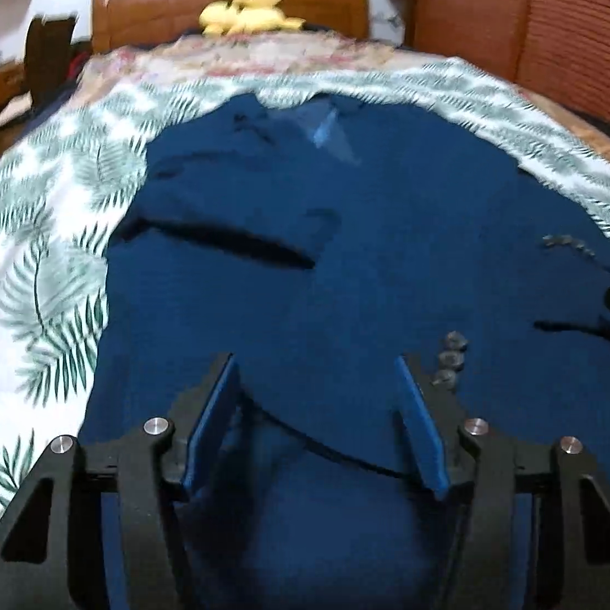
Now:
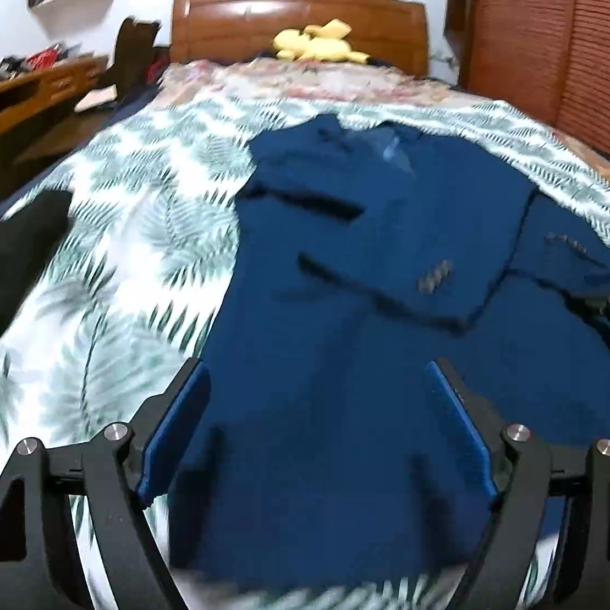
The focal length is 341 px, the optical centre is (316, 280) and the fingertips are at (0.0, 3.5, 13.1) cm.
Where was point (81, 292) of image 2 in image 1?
out of view
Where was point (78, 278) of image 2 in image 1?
out of view
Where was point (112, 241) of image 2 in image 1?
out of view
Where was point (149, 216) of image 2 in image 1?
[11, 290]
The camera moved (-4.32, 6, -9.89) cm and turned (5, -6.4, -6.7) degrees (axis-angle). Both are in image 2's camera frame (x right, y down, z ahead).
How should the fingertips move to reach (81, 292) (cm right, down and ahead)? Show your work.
Same point in image 1: out of view, so can't triangulate
Estimated depth ≈ 21.1 cm
Right of the camera ≈ -17.6 cm
Down from the camera ≈ 0.9 cm
From the fingertips = (right, down, depth) − fingertips = (-17.6, 0.9, 21.1) − (0.0, 3.5, 13.1) = (-17.6, -2.6, 8.0) cm
Between the fingers? no
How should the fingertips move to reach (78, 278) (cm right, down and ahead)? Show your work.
Same point in image 1: out of view, so can't triangulate
Estimated depth ≈ 21.7 cm
Right of the camera ≈ -18.4 cm
Down from the camera ≈ -0.2 cm
From the fingertips = (right, down, depth) − fingertips = (-18.4, -0.2, 21.7) − (0.0, 3.5, 13.1) = (-18.4, -3.7, 8.6) cm
Between the fingers? no
